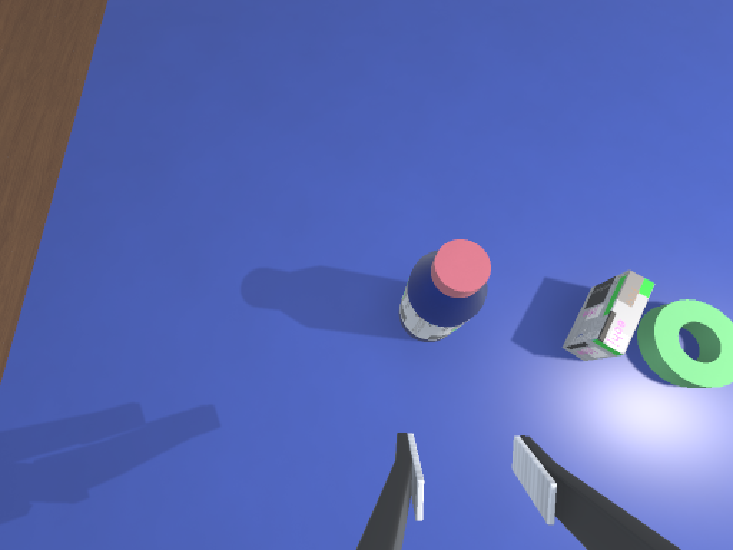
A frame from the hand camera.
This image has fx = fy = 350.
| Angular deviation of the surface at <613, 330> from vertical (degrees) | 89 |
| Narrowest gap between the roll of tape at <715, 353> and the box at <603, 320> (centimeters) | 2.6 |
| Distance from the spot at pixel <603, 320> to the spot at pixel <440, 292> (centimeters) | 14.3 |
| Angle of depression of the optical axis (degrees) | 71 |
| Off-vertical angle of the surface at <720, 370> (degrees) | 90 |
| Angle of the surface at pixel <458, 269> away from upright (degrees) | 90 |
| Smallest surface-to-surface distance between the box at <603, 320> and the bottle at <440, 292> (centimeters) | 8.9 |
